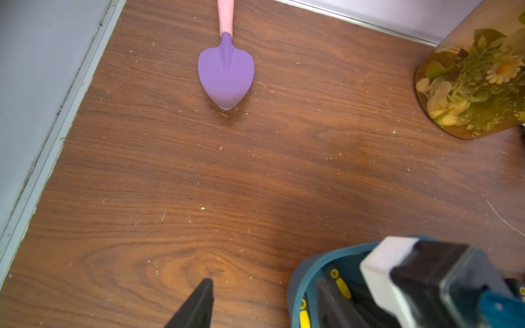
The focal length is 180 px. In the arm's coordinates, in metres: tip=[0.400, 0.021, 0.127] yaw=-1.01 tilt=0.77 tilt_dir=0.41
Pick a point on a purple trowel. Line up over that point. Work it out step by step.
Purple trowel: at (225, 74)
Spot straight below the gripper: (247, 258)
Error right in the picture ≈ -0.035 m
Error up in the picture ≈ 0.212 m
Picture right, in the arm's axes = (cos(yaw), sin(yaw)) = (cos(-1.01), sin(-1.01)) = (0.532, -0.847)
Picture up, in the arm's axes = (-sin(yaw), cos(yaw)) = (0.847, 0.532)
Move = error right · picture right + error up · picture up = -0.035 · (0.532, -0.847) + 0.212 · (0.847, 0.532) = (0.161, 0.142) m
Goal = tip + move = (0.400, 0.021) + (0.161, 0.142) = (0.561, 0.163) m
Distance to move = √(0.161² + 0.142²) = 0.215 m
Lined up before moving (within 0.02 m)? 0.215 ≥ 0.02, so no
